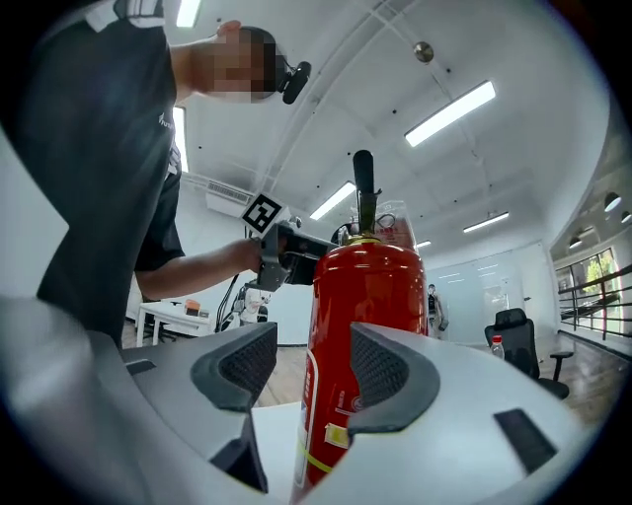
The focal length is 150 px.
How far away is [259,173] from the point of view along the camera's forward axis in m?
2.86

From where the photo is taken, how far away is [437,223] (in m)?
4.03

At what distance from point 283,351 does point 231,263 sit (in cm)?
361.3

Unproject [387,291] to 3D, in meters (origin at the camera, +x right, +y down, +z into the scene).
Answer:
(0.060, 0.033, 0.113)

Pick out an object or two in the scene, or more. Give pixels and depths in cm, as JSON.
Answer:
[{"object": "red extinguisher", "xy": [355, 286], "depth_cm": 12.1}]

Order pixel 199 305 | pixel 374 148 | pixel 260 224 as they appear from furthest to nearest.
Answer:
1. pixel 374 148
2. pixel 199 305
3. pixel 260 224

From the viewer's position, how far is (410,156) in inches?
92.65

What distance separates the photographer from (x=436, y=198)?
3.21m

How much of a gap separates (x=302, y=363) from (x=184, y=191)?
15.797ft

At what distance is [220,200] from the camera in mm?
2826

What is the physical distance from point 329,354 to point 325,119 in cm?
289.3

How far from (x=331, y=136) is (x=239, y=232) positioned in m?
2.97

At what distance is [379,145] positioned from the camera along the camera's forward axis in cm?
227.8

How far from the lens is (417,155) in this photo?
2.29 metres

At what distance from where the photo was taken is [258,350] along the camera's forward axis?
0.08m

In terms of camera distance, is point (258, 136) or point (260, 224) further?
point (258, 136)

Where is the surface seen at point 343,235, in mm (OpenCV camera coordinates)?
(39, -21, 193)

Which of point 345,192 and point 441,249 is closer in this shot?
point 345,192
